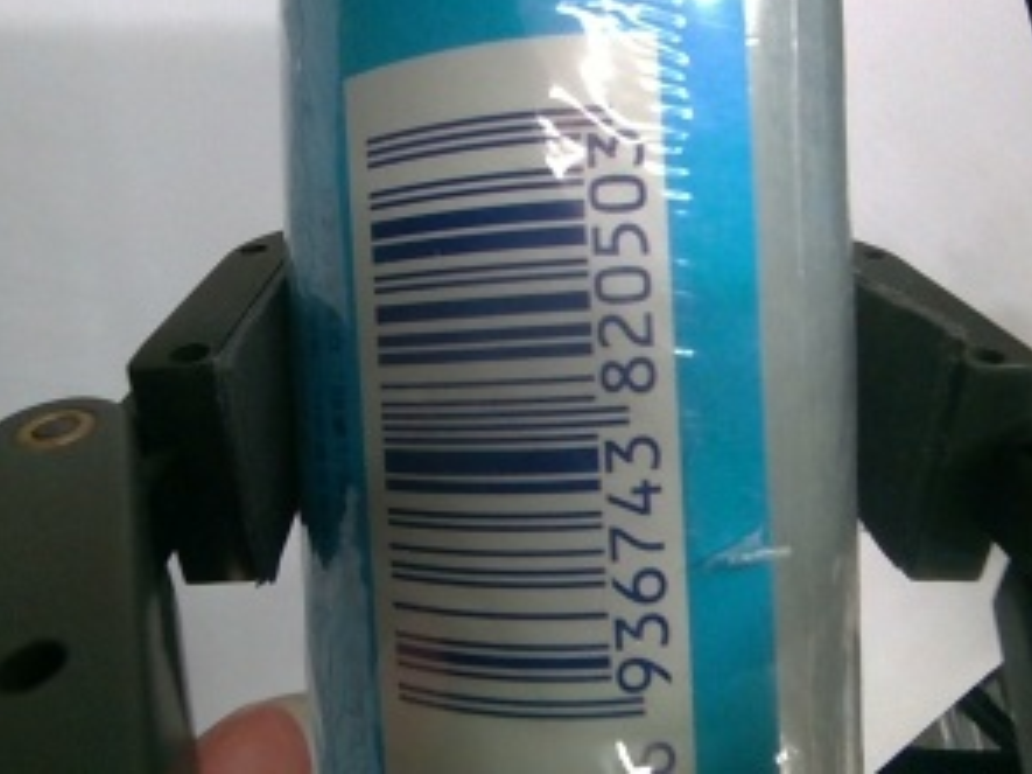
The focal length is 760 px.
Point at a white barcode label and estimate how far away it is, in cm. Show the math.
Position in the image: (505, 134)
Edge pixels: (366, 418), (674, 401)
Apparent span = √((674 - 366)² + (418 - 401)²) = 308 px
Real span ≈ 2.9 cm
Depth = focal length · real span / apparent span = 760 · 2.9 / 308 = 7.2 cm
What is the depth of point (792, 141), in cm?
7.3
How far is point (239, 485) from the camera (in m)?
0.080
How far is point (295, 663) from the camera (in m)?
0.203
